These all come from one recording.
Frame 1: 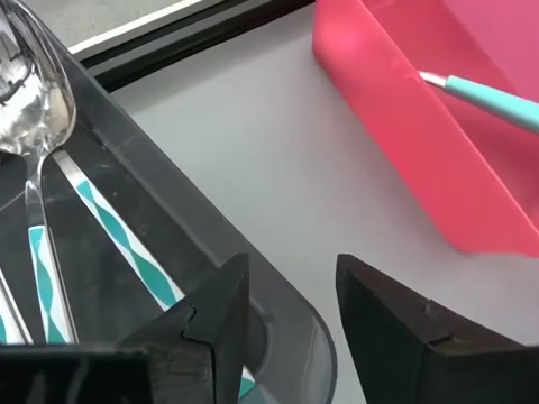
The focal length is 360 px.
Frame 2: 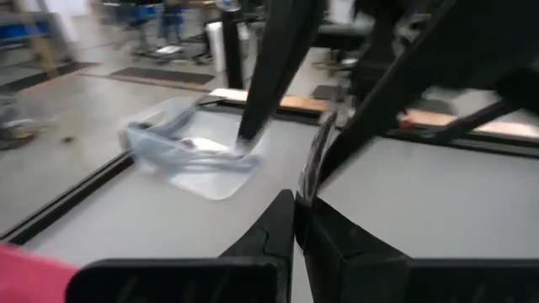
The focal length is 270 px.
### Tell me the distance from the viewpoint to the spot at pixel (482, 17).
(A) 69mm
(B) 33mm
(A)

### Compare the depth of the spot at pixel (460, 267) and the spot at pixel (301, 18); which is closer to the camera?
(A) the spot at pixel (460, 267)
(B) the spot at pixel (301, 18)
(A)

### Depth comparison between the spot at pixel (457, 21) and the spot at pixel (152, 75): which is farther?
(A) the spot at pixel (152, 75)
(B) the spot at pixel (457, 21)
(A)

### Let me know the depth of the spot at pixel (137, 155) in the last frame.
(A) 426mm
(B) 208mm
(A)

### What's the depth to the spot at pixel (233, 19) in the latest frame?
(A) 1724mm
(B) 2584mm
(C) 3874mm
(A)

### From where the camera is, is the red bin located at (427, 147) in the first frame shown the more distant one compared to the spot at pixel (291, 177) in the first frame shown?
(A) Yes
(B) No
(B)

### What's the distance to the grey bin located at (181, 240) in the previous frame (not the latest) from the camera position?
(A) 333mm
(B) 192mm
(B)

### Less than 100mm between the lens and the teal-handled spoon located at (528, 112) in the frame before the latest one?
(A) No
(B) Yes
(A)

